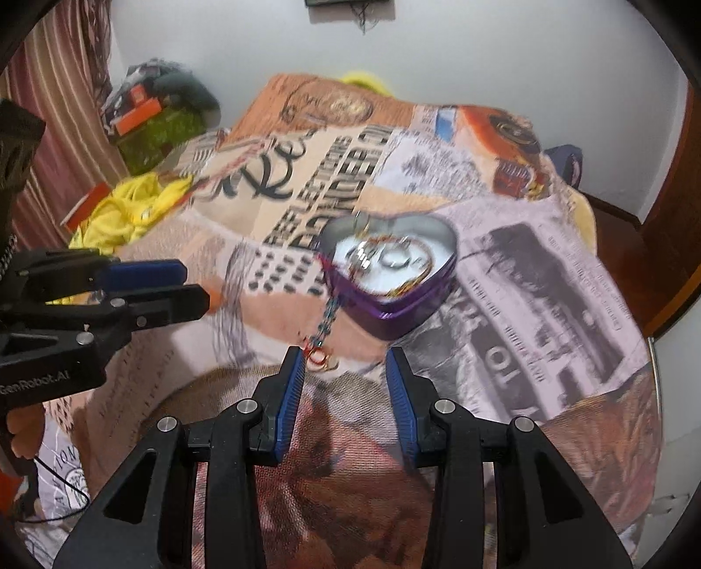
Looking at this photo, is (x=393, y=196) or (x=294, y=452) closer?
(x=294, y=452)

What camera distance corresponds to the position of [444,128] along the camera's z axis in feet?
1.759

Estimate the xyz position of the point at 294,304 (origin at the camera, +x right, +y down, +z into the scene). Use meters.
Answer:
(-0.034, 0.011, 0.193)

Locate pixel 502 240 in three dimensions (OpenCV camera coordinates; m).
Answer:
(0.147, -0.045, 0.214)

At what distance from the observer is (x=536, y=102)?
0.843 meters

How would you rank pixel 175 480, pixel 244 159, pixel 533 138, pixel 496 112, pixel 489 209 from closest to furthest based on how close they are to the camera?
1. pixel 175 480
2. pixel 489 209
3. pixel 244 159
4. pixel 533 138
5. pixel 496 112

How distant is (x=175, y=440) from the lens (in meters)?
0.057

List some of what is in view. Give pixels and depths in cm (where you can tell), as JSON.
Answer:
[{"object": "teal bead chain", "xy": [326, 315]}, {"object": "purple heart-shaped tin", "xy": [405, 306], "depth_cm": 14.9}]

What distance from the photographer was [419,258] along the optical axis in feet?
0.594

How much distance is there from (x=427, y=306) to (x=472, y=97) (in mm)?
1402

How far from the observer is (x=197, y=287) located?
11.9 centimetres

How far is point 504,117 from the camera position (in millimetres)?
509

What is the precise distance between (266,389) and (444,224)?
0.549ft

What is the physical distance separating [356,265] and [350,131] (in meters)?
0.271

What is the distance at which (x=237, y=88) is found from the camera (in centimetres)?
119.0

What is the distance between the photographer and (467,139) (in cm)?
48.0

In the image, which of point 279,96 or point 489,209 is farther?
point 279,96
